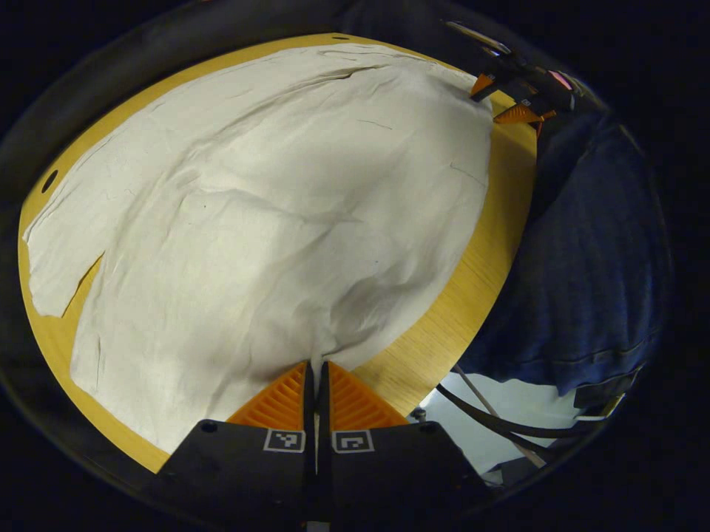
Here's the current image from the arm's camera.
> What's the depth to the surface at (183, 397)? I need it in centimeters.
10.8
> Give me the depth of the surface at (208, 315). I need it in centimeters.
12.5
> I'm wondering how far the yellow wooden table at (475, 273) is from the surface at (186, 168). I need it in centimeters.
25.5
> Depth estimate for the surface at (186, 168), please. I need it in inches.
5.6
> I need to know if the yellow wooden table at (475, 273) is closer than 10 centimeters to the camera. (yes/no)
No
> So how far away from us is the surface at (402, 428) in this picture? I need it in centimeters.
6.5
